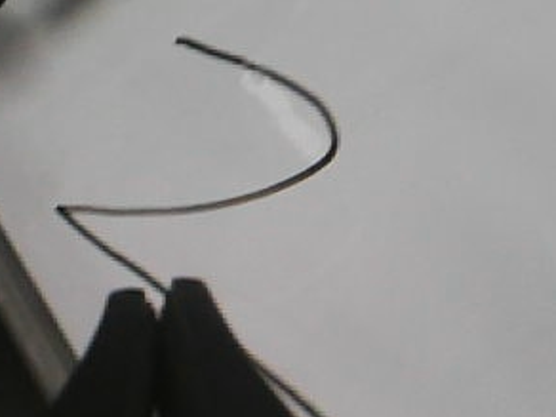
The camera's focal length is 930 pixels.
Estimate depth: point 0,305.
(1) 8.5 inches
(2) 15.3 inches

(2)

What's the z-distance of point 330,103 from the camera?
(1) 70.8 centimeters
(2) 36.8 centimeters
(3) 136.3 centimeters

(2)

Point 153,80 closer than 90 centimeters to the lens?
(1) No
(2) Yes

(2)

